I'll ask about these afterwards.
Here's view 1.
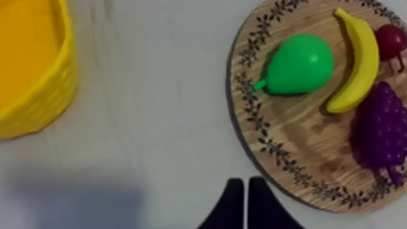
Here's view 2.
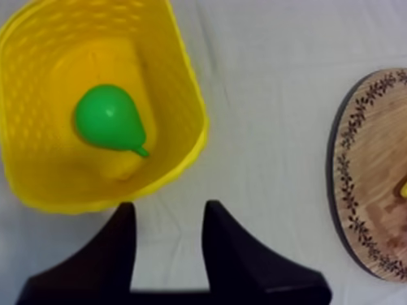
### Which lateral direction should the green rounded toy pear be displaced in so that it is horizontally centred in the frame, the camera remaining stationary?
right

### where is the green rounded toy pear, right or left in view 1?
right

